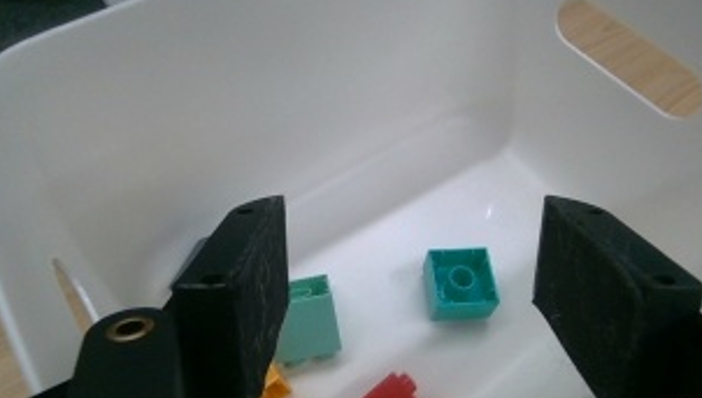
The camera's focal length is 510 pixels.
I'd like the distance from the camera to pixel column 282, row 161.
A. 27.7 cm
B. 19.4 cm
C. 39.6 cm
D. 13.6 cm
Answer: A.
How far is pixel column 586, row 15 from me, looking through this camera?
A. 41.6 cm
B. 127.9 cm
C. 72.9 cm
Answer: A.
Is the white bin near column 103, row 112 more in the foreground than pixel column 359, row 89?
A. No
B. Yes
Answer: B.
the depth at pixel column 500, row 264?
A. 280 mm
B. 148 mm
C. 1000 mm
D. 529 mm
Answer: A.
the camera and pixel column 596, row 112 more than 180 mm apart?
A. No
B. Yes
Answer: B.
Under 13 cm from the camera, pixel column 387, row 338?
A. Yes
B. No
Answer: B.
